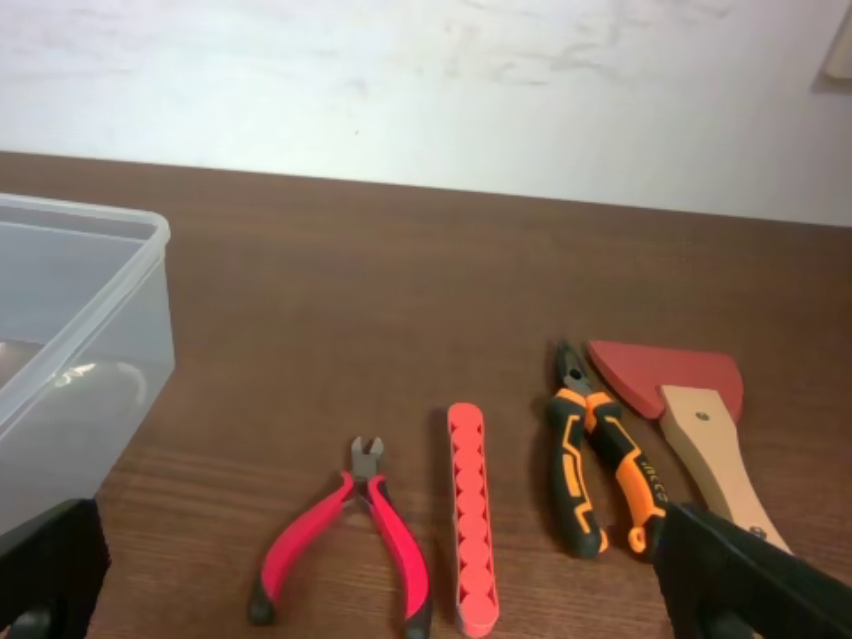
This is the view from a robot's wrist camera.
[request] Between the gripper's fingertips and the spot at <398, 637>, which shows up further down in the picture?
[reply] The spot at <398, 637> is further down in the picture.
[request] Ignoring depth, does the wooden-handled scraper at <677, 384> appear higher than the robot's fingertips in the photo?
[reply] Yes.
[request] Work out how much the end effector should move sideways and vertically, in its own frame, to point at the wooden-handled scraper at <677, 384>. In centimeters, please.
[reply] To line the gripper up with the wooden-handled scraper at <677, 384> in its own frame, it should move 18.7 cm to the right and 11.5 cm down.
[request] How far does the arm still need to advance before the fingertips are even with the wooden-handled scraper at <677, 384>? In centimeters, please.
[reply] 23.8 cm ahead.
